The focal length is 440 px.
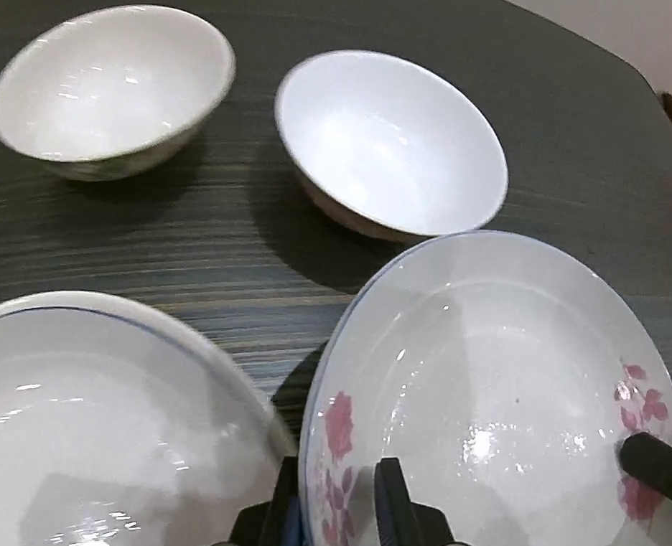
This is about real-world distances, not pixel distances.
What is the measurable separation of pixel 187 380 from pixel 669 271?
15.48 inches

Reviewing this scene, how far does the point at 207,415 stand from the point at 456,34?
373 millimetres

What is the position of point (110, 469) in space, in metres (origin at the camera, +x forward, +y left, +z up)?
(0.141, 0.088, -0.072)

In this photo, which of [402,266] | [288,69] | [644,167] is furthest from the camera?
[644,167]

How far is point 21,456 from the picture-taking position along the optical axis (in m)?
0.131

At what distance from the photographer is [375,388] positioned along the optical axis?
12.8 centimetres

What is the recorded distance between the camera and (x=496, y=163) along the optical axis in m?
0.205

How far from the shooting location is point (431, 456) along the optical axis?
13.2 centimetres

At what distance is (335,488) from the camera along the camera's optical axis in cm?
10.6

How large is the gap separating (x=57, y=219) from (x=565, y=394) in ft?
0.782

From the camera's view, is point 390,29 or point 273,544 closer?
point 273,544

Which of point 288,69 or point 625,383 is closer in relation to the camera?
point 625,383

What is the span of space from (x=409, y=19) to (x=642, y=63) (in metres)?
0.552

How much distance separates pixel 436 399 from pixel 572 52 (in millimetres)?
507

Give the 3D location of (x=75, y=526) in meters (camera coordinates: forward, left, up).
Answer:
(0.128, 0.102, -0.093)

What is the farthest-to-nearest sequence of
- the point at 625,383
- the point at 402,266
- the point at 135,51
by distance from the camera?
the point at 135,51 > the point at 625,383 > the point at 402,266

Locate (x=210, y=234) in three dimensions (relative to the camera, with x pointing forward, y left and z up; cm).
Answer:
(20.0, 5.8, 1.9)

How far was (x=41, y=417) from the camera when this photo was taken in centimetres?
14.0

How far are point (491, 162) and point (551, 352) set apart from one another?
0.100 metres

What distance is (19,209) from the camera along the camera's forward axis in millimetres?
178

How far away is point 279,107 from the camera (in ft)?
0.578

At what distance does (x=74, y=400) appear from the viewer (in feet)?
0.477

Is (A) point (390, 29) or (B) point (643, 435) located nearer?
(B) point (643, 435)
